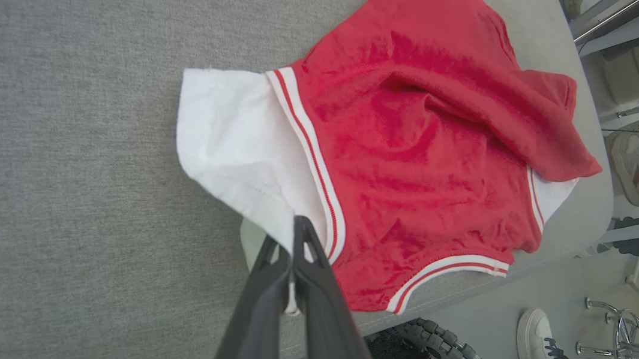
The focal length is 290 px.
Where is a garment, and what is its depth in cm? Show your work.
Pixel: (402, 139)
Edge pixels: (340, 25), (436, 275)
Apparent span = √((436 - 340)² + (275 - 25)²) = 268 px
Real span ≈ 20.5 cm
Distance = focal length · real span / apparent span = 290 · 20.5 / 268 = 22.2 cm
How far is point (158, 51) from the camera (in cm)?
16.2
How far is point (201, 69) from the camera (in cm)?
17.0
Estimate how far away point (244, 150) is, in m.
0.162
